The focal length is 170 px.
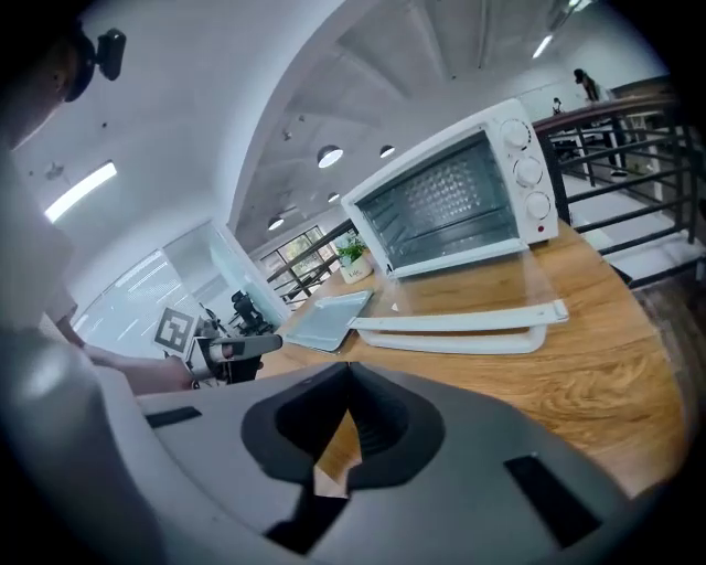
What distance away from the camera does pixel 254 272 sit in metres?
2.75

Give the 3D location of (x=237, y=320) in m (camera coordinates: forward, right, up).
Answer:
(3.202, -2.490, -0.877)

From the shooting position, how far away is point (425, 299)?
34.2 cm

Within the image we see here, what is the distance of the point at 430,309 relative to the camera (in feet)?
1.01

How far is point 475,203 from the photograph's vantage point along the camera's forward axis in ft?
0.98

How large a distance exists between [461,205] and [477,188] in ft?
0.17

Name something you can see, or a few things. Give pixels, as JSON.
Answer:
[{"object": "wire rack", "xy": [448, 210]}]

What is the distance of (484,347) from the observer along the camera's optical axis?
0.17 metres

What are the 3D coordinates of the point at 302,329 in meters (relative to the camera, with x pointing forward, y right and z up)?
(0.581, -0.176, -0.177)

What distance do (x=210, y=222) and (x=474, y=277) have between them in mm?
3487

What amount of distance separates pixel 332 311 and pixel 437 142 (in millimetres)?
530

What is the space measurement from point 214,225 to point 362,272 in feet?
10.06

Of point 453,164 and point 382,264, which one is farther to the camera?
point 382,264

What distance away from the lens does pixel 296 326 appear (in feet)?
2.10

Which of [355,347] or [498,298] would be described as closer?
[498,298]

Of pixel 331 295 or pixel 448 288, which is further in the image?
pixel 331 295

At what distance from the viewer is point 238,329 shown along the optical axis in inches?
125.03

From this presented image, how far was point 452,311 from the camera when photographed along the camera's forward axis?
0.880 feet
